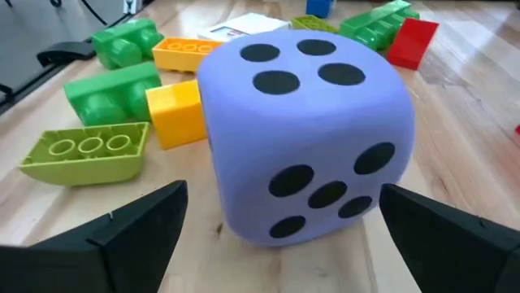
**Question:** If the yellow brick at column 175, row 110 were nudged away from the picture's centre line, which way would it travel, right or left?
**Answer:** left

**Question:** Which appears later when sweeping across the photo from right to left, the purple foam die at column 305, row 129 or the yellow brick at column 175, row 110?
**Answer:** the yellow brick

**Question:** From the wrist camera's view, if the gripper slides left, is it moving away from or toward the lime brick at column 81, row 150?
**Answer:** toward

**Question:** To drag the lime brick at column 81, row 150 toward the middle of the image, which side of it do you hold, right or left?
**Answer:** right

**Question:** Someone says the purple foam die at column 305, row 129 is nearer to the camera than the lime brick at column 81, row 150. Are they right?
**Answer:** yes

